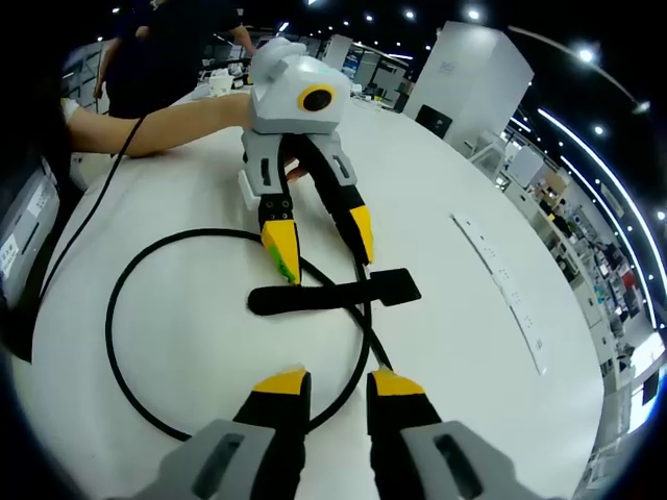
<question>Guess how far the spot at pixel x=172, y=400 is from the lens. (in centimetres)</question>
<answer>8 cm</answer>
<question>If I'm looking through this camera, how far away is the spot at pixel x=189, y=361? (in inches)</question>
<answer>4 in</answer>
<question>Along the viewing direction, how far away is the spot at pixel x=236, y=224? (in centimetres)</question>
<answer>18 cm</answer>
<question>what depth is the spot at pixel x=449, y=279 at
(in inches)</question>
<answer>9 in</answer>
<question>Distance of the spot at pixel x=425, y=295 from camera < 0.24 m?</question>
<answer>Yes</answer>
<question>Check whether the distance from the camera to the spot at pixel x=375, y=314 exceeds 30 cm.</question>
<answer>No</answer>
